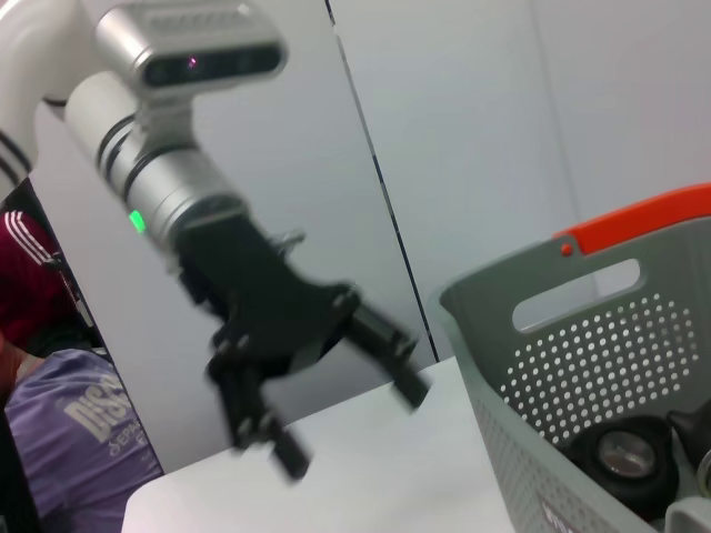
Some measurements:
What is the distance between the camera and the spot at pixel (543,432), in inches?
21.5 in

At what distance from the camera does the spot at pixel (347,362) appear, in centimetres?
88.4 cm

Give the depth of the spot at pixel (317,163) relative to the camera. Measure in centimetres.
81.0 cm

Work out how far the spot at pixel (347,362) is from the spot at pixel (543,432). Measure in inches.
14.9 in

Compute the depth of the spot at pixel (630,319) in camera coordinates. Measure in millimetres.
546 mm

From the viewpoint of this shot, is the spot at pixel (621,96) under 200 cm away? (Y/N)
Y

